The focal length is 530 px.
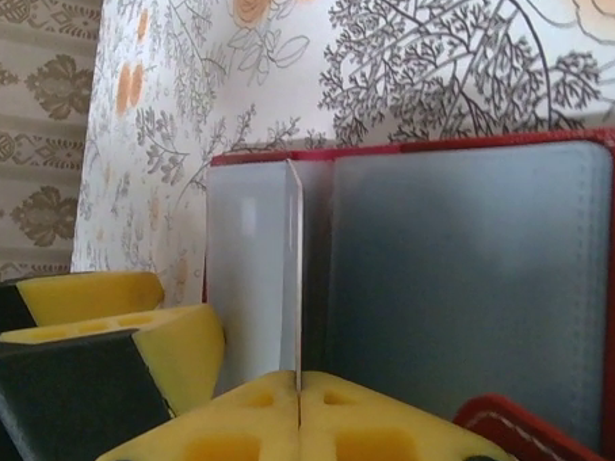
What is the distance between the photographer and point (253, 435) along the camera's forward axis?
0.07m

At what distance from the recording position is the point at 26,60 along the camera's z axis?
0.52 metres

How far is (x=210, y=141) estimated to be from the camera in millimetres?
216

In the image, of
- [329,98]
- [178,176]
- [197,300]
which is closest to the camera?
[329,98]

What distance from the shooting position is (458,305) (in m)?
0.09

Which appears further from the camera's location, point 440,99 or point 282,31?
point 282,31

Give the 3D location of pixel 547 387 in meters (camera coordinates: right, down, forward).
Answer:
(0.035, 0.023, 0.079)

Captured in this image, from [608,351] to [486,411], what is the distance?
20 millimetres

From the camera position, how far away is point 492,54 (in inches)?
3.81

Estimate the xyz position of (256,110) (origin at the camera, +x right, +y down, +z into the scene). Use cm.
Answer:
(-1.8, -4.2, 18.1)

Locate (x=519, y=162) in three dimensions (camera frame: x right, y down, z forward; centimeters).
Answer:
(3.2, -1.1, 8.1)

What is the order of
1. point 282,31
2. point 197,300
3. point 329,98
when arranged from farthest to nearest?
1. point 197,300
2. point 282,31
3. point 329,98

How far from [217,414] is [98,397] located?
0.228 ft

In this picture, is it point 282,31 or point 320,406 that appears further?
point 282,31

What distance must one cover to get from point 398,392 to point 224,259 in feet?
0.27

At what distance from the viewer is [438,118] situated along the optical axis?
0.355 feet

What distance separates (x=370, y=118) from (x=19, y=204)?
1.759 feet

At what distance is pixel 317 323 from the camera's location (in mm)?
125

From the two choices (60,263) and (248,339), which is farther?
(60,263)

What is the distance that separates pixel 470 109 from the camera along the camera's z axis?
10.1 centimetres

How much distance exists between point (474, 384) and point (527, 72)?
5.4 cm

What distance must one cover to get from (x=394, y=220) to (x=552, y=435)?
0.04 m

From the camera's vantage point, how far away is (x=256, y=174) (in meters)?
0.15
